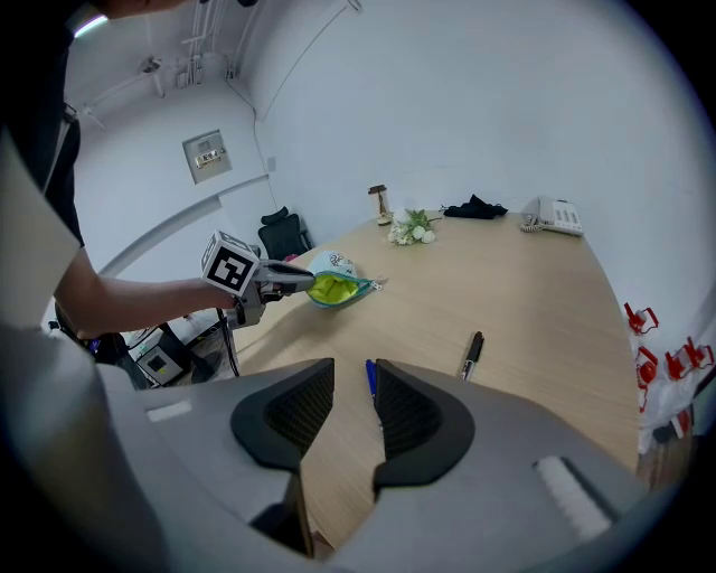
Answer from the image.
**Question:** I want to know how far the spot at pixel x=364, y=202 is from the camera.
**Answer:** Maybe 1173 millimetres.

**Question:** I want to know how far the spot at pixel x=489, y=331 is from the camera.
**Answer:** Maybe 207 millimetres.

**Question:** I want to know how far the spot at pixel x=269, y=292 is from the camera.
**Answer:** Maybe 275 millimetres.

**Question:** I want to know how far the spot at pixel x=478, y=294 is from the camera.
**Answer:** Maybe 273 millimetres.

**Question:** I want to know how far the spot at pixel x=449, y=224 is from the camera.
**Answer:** Maybe 609 millimetres.

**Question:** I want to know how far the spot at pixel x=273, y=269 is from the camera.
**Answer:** Maybe 311 millimetres.

